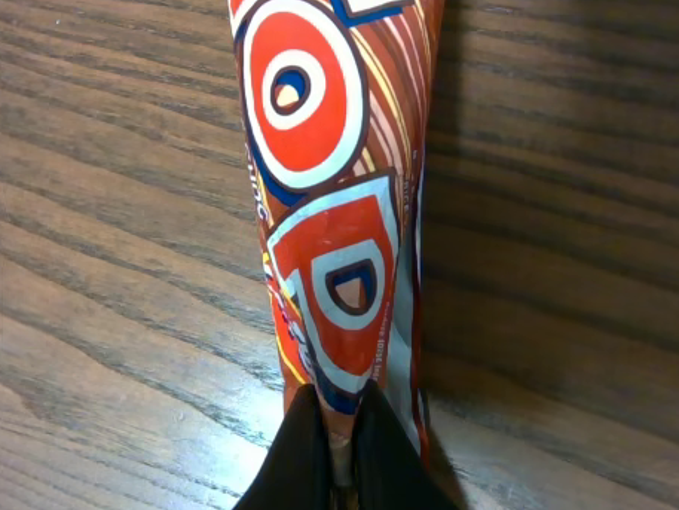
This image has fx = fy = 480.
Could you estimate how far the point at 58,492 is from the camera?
About 129 millimeters from the camera.

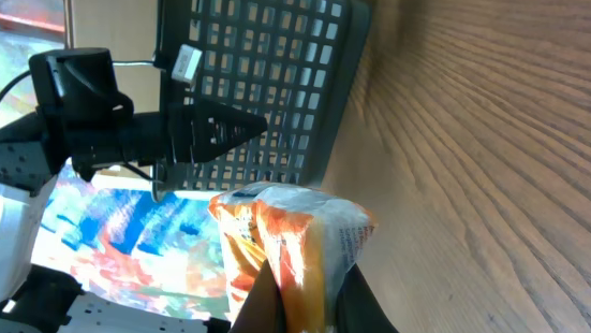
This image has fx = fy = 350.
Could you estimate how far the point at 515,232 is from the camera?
About 192 millimeters from the camera.

